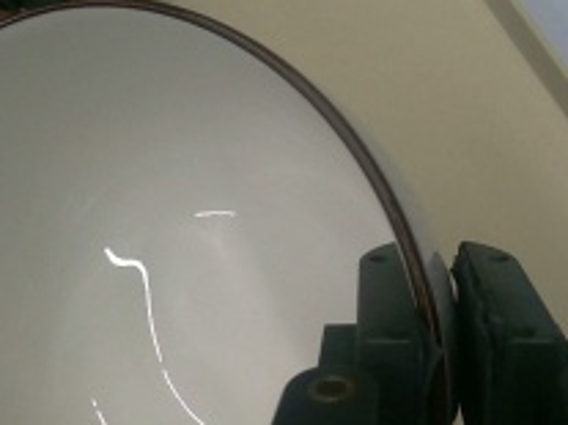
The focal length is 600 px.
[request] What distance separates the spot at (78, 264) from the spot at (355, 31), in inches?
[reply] Close to 7.3in.
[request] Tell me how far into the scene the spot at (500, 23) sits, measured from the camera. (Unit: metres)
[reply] Approximately 0.266m.
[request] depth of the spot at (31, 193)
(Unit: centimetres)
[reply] It's about 14.3cm away.
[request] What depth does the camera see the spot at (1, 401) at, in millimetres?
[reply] Depth: 152mm.
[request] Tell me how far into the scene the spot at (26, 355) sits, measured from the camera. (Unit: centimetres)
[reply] The depth is 15.7cm.
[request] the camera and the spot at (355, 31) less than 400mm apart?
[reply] yes
